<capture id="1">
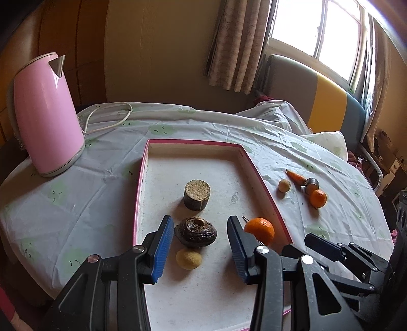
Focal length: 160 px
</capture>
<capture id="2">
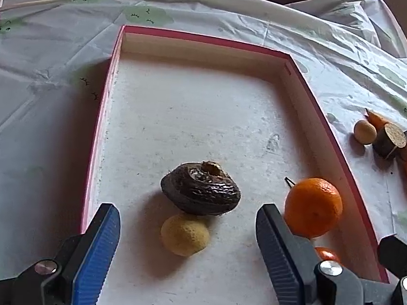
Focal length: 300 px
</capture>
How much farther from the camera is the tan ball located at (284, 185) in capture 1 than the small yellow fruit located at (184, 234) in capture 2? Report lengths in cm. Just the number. 11.0
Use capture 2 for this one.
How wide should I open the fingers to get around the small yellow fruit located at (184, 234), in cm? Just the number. 2.7
